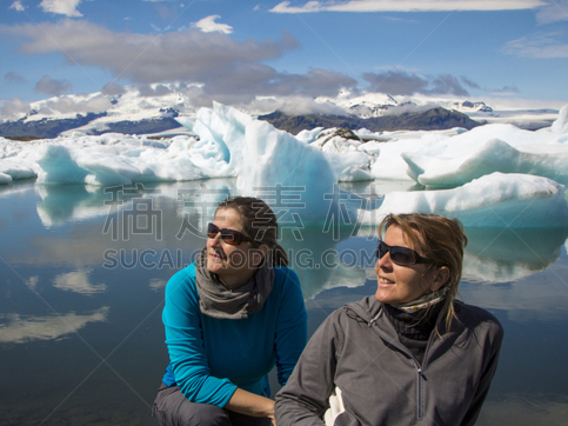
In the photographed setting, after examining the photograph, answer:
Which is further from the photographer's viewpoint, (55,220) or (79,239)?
(55,220)

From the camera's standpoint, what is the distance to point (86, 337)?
11.1 feet

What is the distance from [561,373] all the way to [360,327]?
2.32 meters

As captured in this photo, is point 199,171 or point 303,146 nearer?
point 303,146

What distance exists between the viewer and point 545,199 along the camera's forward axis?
322 inches

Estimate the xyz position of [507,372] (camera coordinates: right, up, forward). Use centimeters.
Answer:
(127, -91, 308)

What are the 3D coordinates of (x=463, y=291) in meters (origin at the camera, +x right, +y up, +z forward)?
(1.57, -0.69, 4.73)

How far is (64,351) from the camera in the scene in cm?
317

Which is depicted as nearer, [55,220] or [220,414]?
[220,414]

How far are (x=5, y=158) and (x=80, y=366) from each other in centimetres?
2847

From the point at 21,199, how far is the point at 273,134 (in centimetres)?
768

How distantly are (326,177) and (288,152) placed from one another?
80cm

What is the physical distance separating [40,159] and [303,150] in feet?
35.3

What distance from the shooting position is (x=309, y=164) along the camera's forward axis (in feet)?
28.6

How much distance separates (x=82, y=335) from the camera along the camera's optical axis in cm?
341

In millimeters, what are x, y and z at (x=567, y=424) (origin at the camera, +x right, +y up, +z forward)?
(1328, -996, 2554)

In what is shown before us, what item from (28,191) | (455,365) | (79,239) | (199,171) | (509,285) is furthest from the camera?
(199,171)

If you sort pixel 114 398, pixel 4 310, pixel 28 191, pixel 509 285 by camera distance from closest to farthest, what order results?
pixel 114 398
pixel 4 310
pixel 509 285
pixel 28 191

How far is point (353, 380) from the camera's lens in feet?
4.27

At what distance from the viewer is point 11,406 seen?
98.2 inches

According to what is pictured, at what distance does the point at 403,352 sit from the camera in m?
1.29

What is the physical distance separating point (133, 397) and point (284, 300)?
4.37ft

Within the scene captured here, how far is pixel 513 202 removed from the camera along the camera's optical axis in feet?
27.1
